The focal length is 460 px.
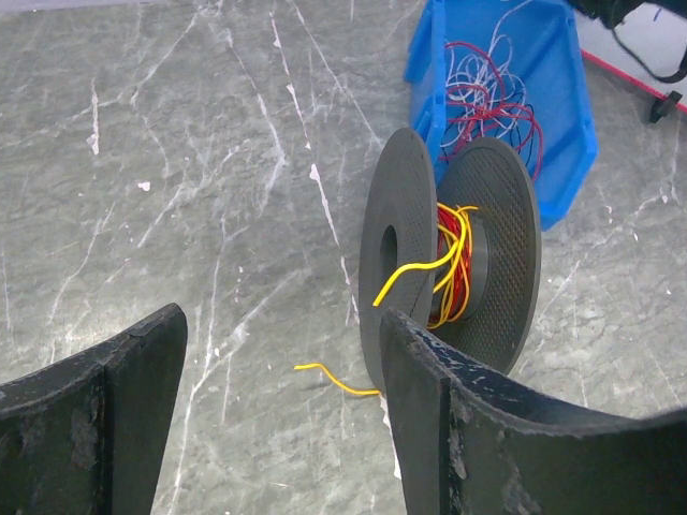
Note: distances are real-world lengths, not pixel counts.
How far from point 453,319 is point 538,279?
7.7 centimetres

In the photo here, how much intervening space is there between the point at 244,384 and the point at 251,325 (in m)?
0.05

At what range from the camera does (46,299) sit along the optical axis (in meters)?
0.40

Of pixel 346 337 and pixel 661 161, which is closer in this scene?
pixel 346 337

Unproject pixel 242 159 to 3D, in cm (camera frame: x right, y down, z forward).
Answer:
(-11.1, -10.6, 49.5)

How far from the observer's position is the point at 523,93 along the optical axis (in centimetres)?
56.3

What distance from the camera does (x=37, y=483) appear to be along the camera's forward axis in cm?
6.2

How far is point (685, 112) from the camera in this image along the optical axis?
61.6cm

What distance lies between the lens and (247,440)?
386mm

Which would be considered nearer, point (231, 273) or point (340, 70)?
point (231, 273)

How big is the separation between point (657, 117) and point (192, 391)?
2.100 ft

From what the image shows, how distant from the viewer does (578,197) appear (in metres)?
0.56

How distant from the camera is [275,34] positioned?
0.58 m

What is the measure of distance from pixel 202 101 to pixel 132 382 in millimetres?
480

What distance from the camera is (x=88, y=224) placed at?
1.421ft

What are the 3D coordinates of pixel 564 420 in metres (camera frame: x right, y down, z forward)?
(0.030, 0.022, 0.065)

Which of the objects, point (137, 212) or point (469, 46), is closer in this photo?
point (137, 212)

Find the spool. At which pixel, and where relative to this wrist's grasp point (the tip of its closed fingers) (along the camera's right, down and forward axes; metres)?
[395,193], offset (0.056, -0.063, 0.185)
